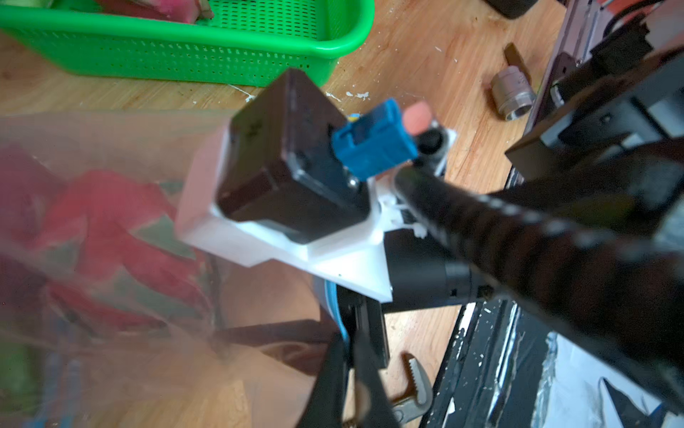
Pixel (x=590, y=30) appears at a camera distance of 0.49 m.
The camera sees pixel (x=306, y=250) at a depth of 0.08 m.
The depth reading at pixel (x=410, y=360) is 0.25 m.
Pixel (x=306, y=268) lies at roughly 0.08 m from the camera.
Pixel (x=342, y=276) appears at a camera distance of 0.09 m.
